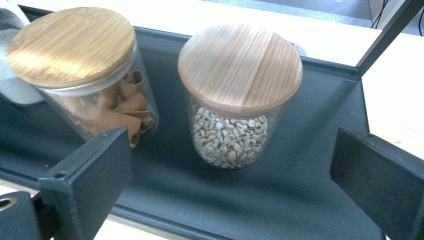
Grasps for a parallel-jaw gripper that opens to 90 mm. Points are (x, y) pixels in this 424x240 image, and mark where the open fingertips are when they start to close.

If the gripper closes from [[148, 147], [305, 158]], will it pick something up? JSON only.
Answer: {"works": false, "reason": "slips"}

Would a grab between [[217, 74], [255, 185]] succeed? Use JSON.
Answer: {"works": false, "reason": "finger_hits_object"}

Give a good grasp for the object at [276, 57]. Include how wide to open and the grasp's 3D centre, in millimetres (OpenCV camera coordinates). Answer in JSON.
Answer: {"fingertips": [[168, 83], [302, 103]], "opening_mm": 90, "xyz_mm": [16, -18, 145]}

